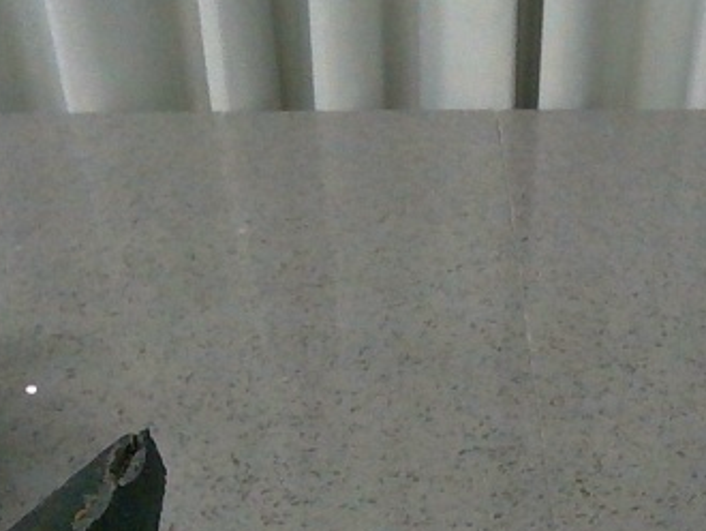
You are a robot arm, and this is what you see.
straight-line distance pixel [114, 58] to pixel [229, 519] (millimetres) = 493
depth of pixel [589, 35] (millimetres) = 643
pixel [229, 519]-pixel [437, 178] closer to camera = pixel [229, 519]
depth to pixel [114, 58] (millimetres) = 704
